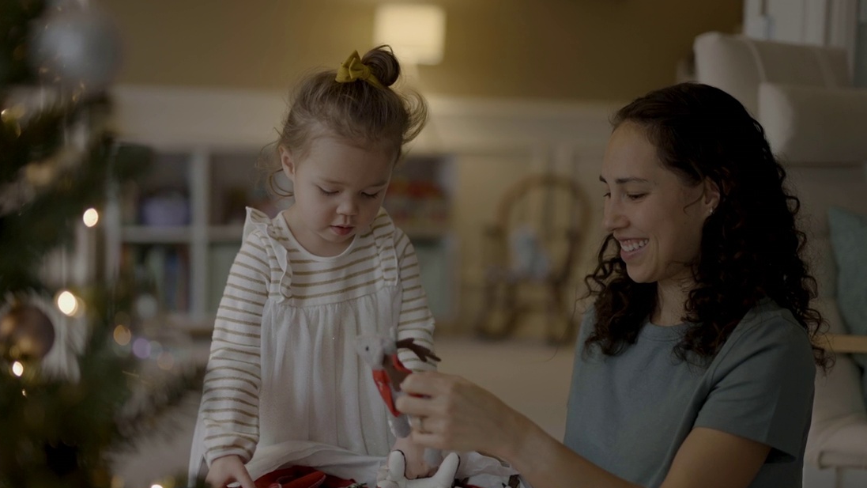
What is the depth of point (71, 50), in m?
0.567
